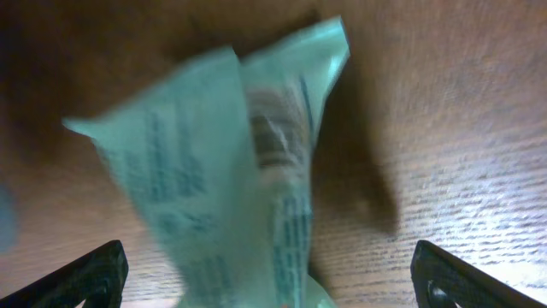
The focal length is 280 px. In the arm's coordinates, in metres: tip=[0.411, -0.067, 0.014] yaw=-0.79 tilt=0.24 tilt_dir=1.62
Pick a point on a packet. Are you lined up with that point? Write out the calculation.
Packet: pixel (203, 145)
Going straight down, the gripper lands at: (270, 254)
Gap right in the image: about -0.013 m
Gap up in the image: about 0.042 m
Image right, in the arm's axes = (cos(yaw), sin(yaw)) = (cos(-0.79), sin(-0.79)) = (0.704, -0.710)
Image up, in the arm's axes = (-sin(yaw), cos(yaw)) = (0.710, 0.704)
Move = gap right * image right + gap up * image up = -0.013 * (0.704, -0.710) + 0.042 * (0.710, 0.704) = (0.021, 0.039) m
New position = tip + move = (0.411, -0.067) + (0.021, 0.039) = (0.432, -0.028) m
Length of the move = sqrt(0.021^2 + 0.039^2) = 0.044 m
Lined up (within 0.02 m)? 0.044 >= 0.02, so no
